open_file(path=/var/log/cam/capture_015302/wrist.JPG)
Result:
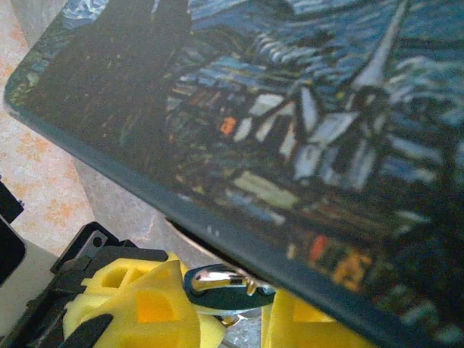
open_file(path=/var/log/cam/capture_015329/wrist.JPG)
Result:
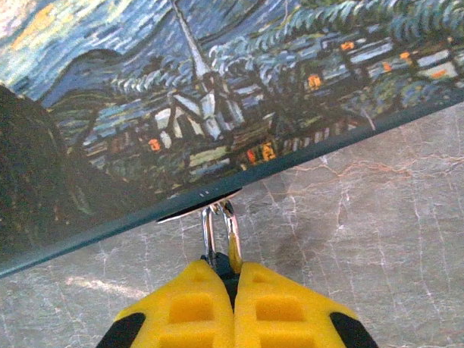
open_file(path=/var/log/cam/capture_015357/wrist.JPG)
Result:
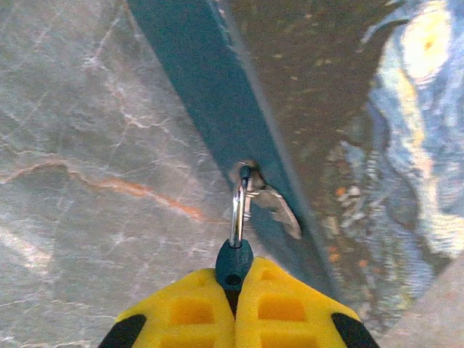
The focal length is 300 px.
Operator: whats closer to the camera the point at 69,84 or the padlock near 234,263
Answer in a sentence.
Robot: In this photo, of the point at 69,84 and the padlock near 234,263, the one closer to the camera is the padlock near 234,263.
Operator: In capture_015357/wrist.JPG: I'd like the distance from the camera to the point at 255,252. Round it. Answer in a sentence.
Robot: As far as I can tell, the point at 255,252 is 0.18 metres from the camera.
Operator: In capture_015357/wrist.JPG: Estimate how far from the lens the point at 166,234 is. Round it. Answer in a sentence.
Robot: From the lens, the point at 166,234 is about 0.15 metres away.
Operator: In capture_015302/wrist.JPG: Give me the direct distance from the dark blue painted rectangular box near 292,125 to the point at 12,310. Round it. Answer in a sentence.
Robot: The distance of the dark blue painted rectangular box near 292,125 from the point at 12,310 is about 0.15 metres.
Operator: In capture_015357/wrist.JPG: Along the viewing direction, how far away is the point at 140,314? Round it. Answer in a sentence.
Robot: The distance between the lens and the point at 140,314 is 0.06 metres.
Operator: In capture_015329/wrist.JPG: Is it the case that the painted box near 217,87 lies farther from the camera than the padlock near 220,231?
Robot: no
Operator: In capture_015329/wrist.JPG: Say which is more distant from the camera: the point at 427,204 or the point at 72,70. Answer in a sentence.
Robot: Comparing how far the point at 427,204 and the point at 72,70 are from the camera, the farther is the point at 427,204.
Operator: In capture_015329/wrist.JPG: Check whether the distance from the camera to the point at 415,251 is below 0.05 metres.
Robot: no
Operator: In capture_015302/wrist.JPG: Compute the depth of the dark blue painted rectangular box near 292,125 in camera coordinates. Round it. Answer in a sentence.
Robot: The dark blue painted rectangular box near 292,125 is at a depth of 0.06 metres.
